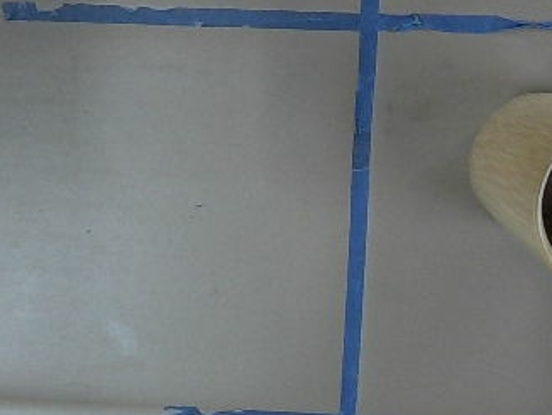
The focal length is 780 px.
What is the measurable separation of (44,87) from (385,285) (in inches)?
9.06

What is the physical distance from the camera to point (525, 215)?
34.1 centimetres

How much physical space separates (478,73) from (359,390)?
0.659 ft

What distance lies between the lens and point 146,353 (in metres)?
0.48

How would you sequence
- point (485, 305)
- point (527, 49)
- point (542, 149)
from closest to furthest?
1. point (542, 149)
2. point (527, 49)
3. point (485, 305)

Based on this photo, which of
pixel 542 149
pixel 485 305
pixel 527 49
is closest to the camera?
pixel 542 149

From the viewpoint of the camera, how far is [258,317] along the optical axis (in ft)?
1.55

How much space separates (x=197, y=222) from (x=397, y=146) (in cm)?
12.5

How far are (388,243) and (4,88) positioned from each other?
24.1cm

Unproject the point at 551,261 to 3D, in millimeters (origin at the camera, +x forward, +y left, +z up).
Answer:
(330, -115, -23)

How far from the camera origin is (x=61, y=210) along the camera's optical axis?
18.31 inches

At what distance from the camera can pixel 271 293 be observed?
18.51 inches

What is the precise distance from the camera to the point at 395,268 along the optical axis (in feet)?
1.52

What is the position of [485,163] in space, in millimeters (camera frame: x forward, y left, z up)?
(414, -111, 23)

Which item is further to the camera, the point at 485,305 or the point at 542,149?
the point at 485,305

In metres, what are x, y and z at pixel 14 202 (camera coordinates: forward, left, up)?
(0.465, 0.155, 0.003)

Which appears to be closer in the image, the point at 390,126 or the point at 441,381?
the point at 390,126

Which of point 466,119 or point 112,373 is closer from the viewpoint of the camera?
point 466,119

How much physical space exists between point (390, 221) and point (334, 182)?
4.0cm

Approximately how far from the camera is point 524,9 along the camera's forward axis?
16.95 inches

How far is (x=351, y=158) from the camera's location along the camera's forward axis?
452 mm

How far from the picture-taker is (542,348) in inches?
18.50

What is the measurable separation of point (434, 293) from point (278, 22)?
0.18 meters
